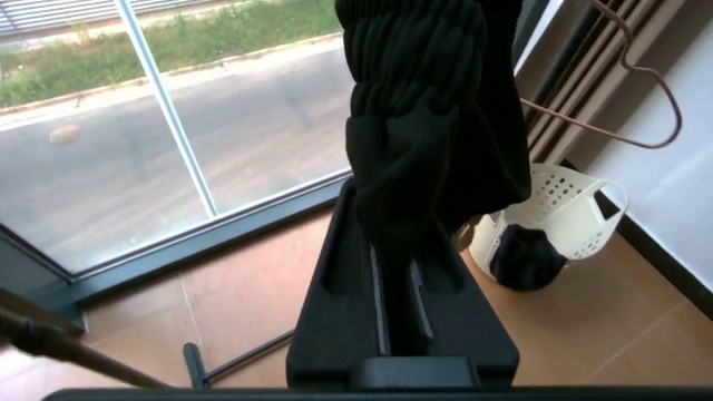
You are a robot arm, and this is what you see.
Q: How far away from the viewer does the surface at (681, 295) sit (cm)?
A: around 135.1 centimetres
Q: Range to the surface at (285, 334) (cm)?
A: around 116.0 centimetres
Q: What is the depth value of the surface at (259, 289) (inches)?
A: around 49.3 inches
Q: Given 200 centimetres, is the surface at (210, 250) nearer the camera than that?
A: yes
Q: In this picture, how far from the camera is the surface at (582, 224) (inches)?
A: around 48.1 inches
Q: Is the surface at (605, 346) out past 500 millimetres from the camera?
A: yes
